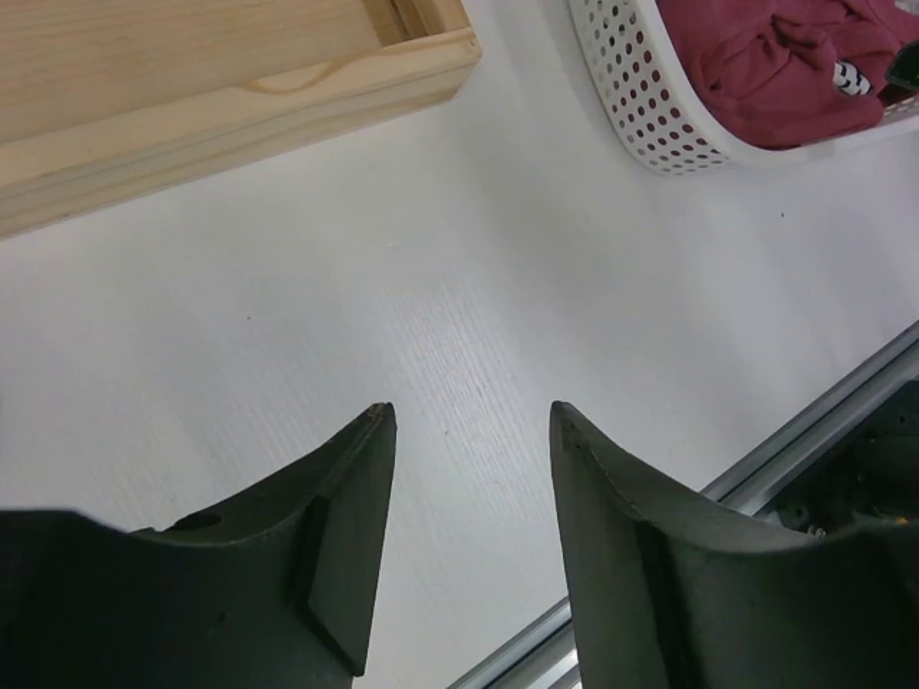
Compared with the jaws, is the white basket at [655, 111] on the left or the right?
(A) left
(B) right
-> B
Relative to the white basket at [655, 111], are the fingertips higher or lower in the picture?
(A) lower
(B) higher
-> A
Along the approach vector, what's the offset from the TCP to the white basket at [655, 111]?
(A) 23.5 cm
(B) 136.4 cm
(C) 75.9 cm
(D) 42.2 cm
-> A
